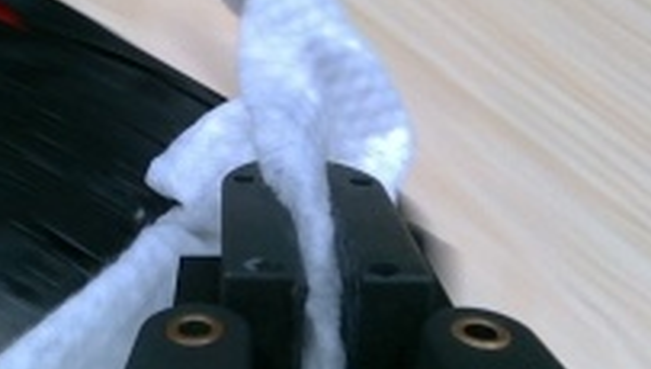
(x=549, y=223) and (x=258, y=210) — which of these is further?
(x=549, y=223)

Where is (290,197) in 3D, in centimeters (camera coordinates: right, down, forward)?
(-0.5, 0.2, 9.2)

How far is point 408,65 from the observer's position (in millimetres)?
199

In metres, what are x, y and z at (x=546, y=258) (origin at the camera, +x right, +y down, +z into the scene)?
(0.051, 0.017, 0.171)

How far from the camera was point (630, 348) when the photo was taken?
16.2 centimetres

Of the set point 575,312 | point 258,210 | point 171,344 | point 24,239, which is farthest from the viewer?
point 575,312

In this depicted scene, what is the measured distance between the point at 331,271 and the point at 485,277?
8.6cm

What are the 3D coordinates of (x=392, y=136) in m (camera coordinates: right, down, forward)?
(0.011, -0.008, 0.123)

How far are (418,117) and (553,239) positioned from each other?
45 millimetres

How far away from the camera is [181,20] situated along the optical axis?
0.193m

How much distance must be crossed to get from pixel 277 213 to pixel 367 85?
0.119 ft

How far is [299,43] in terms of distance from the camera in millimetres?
107

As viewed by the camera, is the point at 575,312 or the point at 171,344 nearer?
the point at 171,344

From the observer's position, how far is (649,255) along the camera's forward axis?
0.582 feet

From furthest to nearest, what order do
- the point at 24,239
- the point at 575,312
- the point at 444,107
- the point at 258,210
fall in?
the point at 444,107
the point at 575,312
the point at 24,239
the point at 258,210

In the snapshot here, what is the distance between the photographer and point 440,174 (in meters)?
0.179

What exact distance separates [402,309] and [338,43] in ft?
0.158

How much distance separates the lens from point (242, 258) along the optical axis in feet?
0.246

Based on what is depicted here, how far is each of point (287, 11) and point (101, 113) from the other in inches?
1.54

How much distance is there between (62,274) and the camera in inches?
3.87

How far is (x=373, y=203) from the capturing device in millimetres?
92

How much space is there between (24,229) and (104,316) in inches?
1.50

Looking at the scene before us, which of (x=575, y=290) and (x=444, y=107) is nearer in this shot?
(x=575, y=290)
